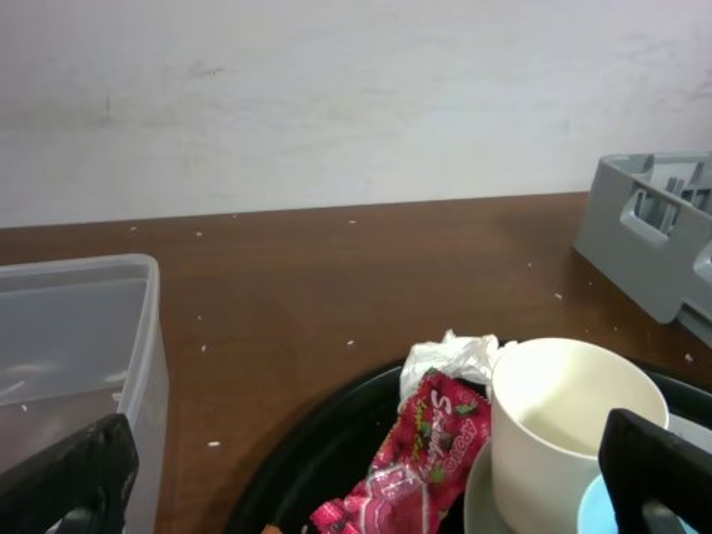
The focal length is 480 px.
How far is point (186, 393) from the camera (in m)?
0.34
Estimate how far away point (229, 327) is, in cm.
40.7
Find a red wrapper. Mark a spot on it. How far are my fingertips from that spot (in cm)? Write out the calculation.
Where the fingertips would meet: pixel (367, 439), depth ~ 9.5 cm
Red wrapper: pixel (398, 502), depth ~ 25.6 cm
Ahead = object depth - fingertip depth = 25.6 - 9.5 = 16.1 cm
Right of the fingertips ~ 1.5 cm
Down from the fingertips ~ 9.1 cm
Straight-line distance = sqrt(ahead**2 + right**2 + down**2) = sqrt(16.1**2 + 1.5**2 + 9.1**2) = 18.6 cm
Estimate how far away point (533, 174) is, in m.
0.67
